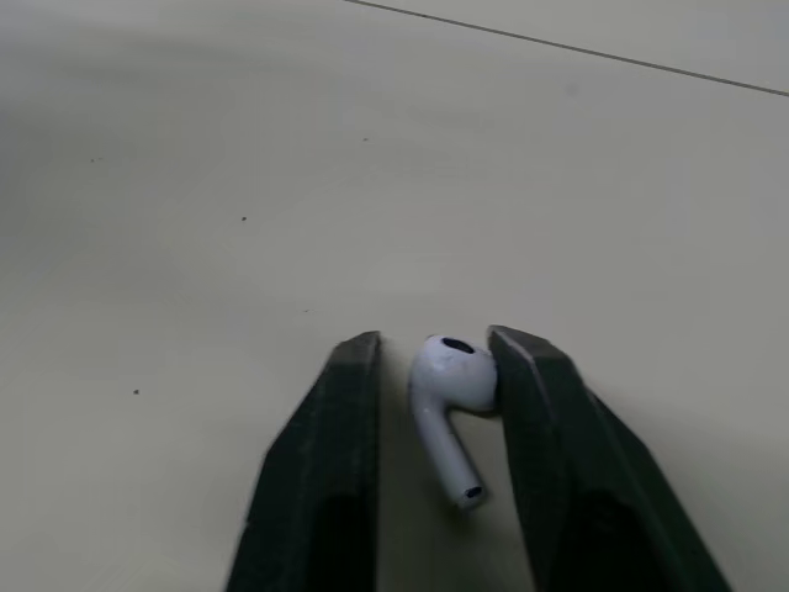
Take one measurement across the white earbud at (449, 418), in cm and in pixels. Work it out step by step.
True size ≈ 2.8 cm
Opposite edges: (442, 485), (458, 339)
Size in the image = √((458 − 442)² + (485 − 339)²) = 147 px
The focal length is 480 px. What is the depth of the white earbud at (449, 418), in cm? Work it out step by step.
Distance from the camera = focal length × true size / size in the image = 480 × 2.8 / 147 = 9.1 cm
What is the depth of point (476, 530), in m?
0.081
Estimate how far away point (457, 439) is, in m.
0.087
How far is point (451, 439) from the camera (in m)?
0.086
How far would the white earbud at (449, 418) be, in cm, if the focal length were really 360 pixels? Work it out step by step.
Distance from the camera = focal length × true size / size in the image = 360 × 2.8 / 147 = 6.9 cm
